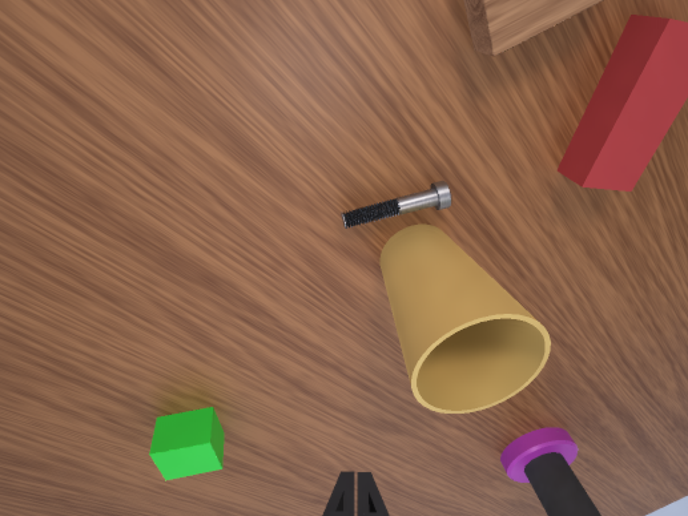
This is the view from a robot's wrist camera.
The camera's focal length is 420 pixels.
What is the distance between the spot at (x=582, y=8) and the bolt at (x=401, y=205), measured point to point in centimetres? I get 13.7 centimetres.
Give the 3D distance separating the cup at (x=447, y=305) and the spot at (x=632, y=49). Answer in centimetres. Around 18.4 centimetres, point to point.
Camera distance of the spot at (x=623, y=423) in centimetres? Around 52.8 centimetres.
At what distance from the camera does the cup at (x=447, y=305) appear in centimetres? It's about 22.0 centimetres away.
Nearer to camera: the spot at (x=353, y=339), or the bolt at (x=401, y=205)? The bolt at (x=401, y=205) is closest.
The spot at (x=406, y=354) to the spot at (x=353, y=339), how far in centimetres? ~12.8 centimetres
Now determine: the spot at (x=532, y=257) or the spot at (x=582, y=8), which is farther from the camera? The spot at (x=532, y=257), it's more distant.
